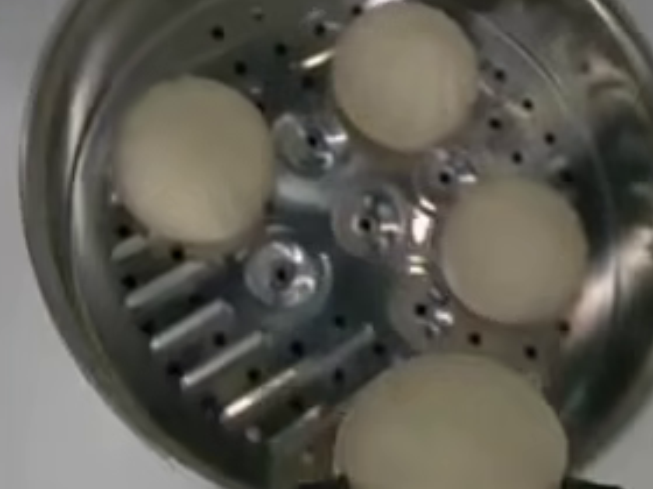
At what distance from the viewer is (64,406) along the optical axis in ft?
1.618

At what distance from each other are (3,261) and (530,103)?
1.131 feet

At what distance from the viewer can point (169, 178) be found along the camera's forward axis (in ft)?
1.164

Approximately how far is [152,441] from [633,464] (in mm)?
382

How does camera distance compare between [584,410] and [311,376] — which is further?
[311,376]

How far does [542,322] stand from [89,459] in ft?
0.963

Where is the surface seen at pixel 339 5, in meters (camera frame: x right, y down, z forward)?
(0.009, -0.130, 0.434)

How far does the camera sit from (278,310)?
1.243ft

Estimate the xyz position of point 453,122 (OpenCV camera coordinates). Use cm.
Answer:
(6.5, -6.1, 38.8)

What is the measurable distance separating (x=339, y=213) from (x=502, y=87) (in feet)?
0.394

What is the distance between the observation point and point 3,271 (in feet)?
1.691

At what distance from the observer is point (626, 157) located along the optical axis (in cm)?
37.6

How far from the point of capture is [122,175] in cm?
36.4

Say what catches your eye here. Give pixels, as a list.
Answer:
- dough (455,464)

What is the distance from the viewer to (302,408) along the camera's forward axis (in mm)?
369

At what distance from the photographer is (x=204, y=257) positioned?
38.3cm

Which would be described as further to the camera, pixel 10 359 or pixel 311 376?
pixel 10 359

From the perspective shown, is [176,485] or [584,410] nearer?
[584,410]
